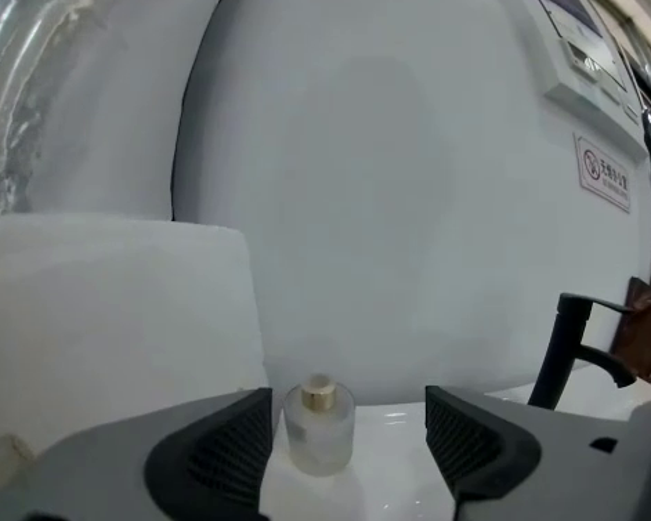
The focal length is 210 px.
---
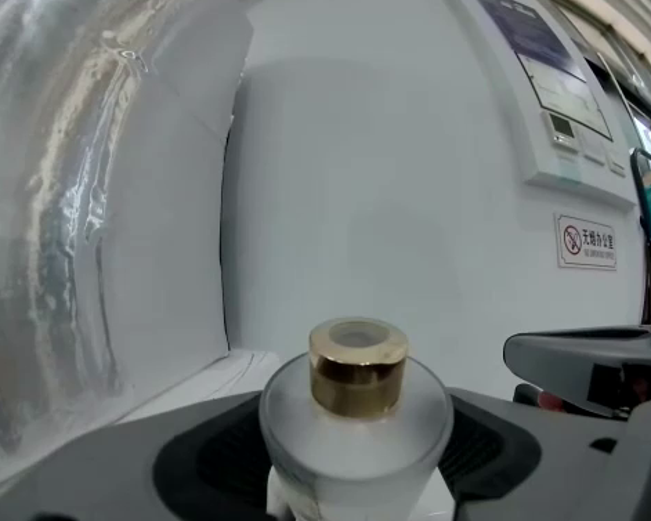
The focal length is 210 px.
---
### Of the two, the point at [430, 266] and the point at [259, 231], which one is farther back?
The point at [259, 231] is farther.

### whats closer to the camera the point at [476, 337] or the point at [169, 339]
The nearer one is the point at [169, 339].

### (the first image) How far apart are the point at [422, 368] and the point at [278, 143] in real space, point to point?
Best guess: 37.5 cm.

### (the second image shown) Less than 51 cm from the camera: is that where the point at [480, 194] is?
yes

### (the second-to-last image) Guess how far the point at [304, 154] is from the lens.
I'd say 25.8 cm.

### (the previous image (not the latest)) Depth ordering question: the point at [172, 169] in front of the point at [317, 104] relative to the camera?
yes

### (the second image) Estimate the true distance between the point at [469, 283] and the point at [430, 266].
About 7.9 cm.

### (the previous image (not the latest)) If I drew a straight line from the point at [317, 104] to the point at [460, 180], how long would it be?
Best guess: 21.6 cm.

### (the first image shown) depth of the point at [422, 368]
Looks like 26.4 cm.

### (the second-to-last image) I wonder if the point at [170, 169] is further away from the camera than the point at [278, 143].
no

